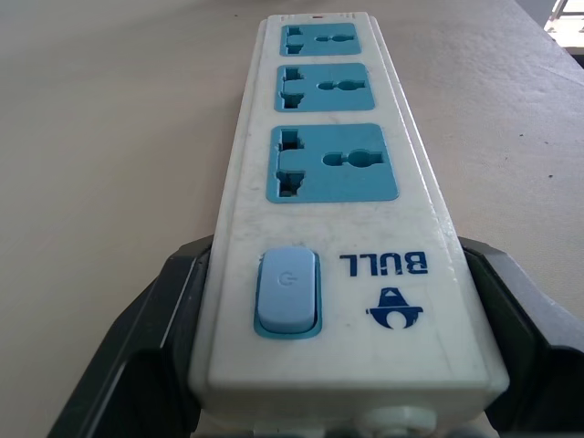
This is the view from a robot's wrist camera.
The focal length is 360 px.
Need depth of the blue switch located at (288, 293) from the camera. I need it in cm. 6.8
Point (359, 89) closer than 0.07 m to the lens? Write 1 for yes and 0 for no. 0
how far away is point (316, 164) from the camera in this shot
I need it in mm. 95
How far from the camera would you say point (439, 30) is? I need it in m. 0.244
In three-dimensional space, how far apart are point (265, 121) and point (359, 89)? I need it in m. 0.035
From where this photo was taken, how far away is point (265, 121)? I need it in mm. 112
